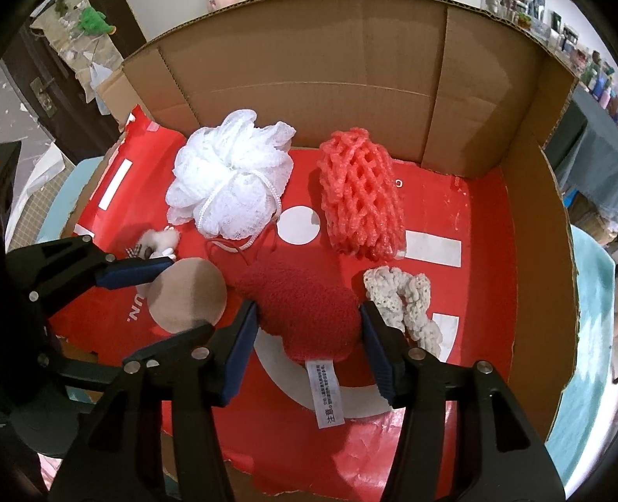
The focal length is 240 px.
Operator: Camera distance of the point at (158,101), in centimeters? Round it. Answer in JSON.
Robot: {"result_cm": 17}
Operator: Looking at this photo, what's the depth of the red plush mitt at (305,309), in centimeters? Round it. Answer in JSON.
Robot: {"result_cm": 11}
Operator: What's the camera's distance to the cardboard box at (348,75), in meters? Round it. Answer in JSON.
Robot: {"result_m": 0.12}
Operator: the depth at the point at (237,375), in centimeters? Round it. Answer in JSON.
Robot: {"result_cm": 8}
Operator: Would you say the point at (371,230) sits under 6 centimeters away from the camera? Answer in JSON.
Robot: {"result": false}
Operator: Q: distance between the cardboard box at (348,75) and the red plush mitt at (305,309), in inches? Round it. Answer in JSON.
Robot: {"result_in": 6}
